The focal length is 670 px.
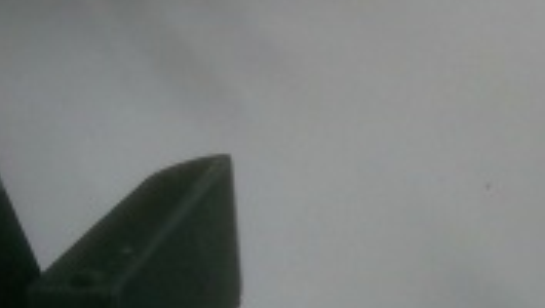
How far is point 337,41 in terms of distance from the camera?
270 mm

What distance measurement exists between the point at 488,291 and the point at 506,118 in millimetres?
67

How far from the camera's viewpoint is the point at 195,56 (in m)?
0.29

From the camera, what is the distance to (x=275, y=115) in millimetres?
253

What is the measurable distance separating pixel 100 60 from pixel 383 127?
13.2cm

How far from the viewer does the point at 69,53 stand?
31.1 centimetres

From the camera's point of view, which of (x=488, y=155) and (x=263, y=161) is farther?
(x=263, y=161)

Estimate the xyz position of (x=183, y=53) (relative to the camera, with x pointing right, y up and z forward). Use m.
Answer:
(-0.035, 0.042, 0.291)

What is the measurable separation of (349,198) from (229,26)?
11.0 centimetres

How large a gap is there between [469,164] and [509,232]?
2.9 centimetres

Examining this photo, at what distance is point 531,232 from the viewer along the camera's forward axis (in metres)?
0.19

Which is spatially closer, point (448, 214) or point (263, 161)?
point (448, 214)

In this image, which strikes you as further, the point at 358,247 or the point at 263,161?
the point at 263,161

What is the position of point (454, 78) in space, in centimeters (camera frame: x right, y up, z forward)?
(6.7, 2.8, 24.0)

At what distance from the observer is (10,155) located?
278mm

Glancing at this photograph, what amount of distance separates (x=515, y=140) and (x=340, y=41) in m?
0.09

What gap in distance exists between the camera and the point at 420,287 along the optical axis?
0.19 meters

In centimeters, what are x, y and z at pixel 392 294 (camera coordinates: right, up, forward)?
(3.5, -4.1, 19.2)

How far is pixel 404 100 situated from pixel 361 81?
0.066 ft

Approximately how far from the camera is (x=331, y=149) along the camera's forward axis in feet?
0.77

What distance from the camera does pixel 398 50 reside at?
0.844 feet
